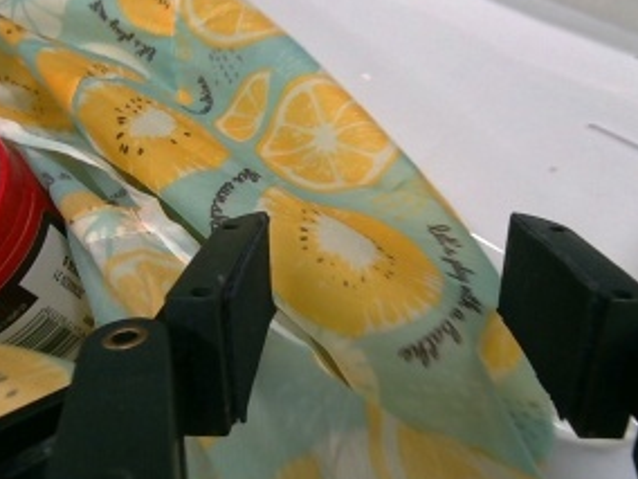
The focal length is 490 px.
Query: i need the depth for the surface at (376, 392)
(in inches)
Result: around 5 in
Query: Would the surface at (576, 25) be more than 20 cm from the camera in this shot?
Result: yes
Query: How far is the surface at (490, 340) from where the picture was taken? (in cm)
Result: around 13 cm
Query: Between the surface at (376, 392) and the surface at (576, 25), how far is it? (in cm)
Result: around 22 cm
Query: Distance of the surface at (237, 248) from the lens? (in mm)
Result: around 87 mm
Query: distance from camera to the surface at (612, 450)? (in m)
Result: around 0.15 m
